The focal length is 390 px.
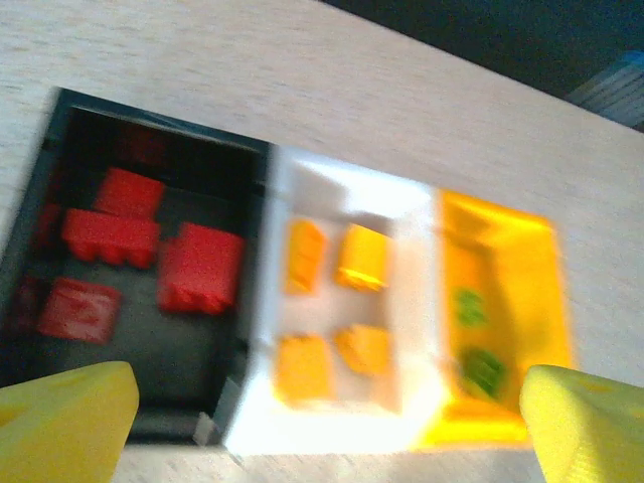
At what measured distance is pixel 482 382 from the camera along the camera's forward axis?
31.8 centimetres

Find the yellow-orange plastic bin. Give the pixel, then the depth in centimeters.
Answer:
(498, 226), 32.0 centimeters

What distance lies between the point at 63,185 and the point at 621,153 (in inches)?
26.07

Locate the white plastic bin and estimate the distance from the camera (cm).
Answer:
[346,181], 26.7 cm

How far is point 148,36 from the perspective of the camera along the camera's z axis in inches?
12.54

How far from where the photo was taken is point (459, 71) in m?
0.458

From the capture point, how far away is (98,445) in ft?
0.263

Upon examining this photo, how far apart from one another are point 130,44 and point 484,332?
1.279 ft

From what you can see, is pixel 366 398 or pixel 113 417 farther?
pixel 366 398

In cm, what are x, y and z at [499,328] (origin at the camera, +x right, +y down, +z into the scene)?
(15.9, 7.8, 34.8)

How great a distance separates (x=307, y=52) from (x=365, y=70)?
2.51 inches

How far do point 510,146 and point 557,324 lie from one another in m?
0.239

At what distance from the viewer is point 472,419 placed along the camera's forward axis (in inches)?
11.05

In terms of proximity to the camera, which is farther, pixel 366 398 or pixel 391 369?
pixel 366 398

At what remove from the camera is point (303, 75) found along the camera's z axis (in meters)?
0.368

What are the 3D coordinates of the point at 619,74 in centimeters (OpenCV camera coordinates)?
(37.2, -20.8, 48.5)

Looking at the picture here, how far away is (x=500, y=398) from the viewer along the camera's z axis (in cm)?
32.0

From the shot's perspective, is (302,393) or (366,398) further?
(366,398)

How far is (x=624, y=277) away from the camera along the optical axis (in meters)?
0.468

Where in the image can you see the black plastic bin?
[161,126]
